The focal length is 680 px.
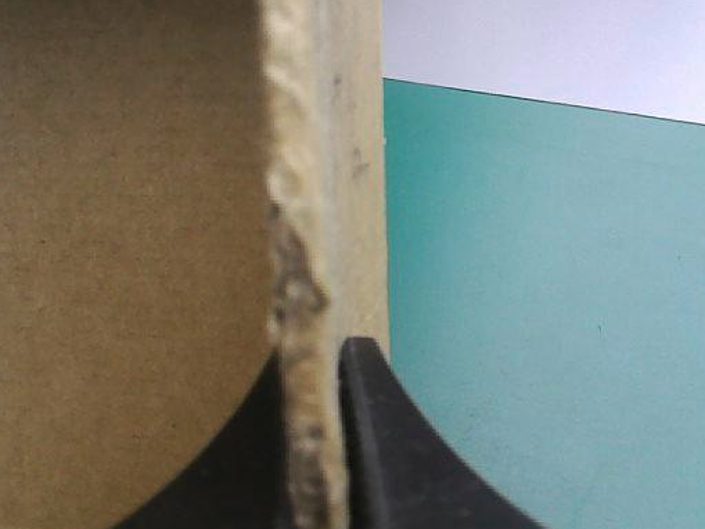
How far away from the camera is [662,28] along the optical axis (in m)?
0.673

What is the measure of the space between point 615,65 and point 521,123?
0.112 metres

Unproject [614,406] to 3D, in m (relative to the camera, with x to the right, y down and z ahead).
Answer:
(0.182, 0.098, 0.501)

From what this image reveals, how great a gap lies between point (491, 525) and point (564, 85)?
2.127 feet

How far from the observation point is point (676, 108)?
625 millimetres

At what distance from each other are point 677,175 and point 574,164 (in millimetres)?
82

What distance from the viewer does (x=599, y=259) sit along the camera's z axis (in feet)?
1.834

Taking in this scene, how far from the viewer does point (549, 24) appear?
2.298 feet

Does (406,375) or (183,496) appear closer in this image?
(183,496)

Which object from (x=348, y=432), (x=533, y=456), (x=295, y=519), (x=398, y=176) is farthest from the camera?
(x=398, y=176)

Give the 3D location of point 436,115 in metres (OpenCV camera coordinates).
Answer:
(0.082, -0.145, 0.662)

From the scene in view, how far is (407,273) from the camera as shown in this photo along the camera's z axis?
0.576 m

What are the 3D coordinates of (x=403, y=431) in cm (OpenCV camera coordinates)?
(0.6, 2.1, 9.0)

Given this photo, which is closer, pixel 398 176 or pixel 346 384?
pixel 346 384

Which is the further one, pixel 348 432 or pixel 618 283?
pixel 618 283

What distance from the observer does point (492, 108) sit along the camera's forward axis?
0.656m

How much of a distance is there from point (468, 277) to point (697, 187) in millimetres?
203

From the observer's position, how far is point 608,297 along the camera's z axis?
1.777ft

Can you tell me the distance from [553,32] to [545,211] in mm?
221

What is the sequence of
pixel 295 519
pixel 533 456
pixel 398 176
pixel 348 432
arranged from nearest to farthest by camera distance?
pixel 295 519
pixel 348 432
pixel 533 456
pixel 398 176

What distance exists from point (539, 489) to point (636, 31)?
1.490 ft

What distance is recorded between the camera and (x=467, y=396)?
518mm

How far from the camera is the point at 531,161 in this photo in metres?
0.617
